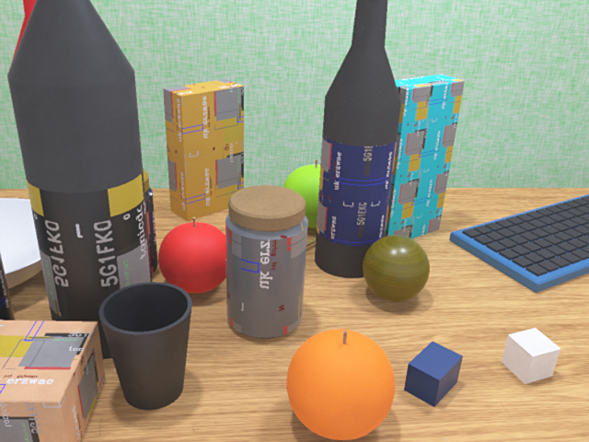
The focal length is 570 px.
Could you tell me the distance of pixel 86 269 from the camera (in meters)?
0.45

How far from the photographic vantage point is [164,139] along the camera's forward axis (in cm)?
104.3

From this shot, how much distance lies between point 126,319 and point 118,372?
4.1 centimetres

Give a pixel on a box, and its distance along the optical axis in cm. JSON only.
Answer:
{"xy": [204, 145], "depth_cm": 69.9}

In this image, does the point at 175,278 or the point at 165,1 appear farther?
the point at 165,1

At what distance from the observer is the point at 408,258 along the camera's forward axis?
54.7 cm

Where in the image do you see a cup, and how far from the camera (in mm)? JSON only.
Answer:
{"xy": [152, 352], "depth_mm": 406}

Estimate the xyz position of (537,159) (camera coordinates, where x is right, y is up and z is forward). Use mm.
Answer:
(483, 121, 1135)

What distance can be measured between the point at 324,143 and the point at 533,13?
645 millimetres

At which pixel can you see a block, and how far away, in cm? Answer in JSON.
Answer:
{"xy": [530, 355], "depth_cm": 47.1}

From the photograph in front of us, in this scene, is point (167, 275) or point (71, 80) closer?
point (71, 80)

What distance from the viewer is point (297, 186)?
68.3cm

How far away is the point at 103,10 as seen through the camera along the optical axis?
36.86 inches

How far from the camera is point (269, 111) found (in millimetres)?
1039

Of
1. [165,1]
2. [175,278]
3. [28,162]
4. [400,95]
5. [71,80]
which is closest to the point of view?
[71,80]

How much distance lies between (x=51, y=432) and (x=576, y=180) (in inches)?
43.26

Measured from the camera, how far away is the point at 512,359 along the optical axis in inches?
19.38

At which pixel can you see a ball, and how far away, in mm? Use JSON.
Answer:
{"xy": [396, 268], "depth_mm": 545}

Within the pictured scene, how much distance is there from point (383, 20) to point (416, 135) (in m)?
0.15

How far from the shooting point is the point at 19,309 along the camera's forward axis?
1.790 ft

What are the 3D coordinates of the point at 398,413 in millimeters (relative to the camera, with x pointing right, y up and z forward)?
(81, -150, 446)
